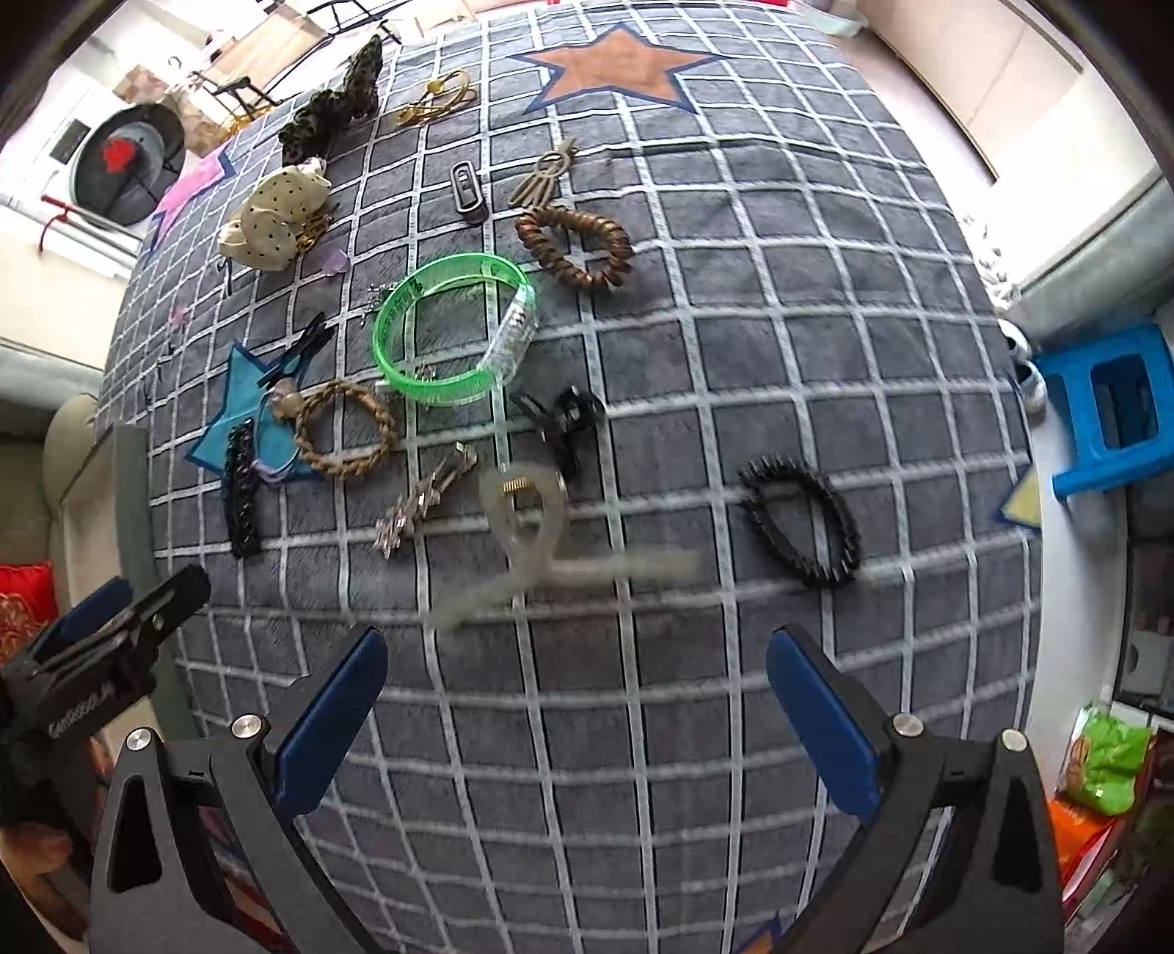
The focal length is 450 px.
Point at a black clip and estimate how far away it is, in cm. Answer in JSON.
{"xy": [577, 409], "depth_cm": 17.1}
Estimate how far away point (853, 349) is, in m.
0.169
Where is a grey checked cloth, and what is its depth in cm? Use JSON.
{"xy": [572, 773], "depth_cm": 17.5}
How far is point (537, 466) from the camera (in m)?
0.186
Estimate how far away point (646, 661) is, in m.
0.174
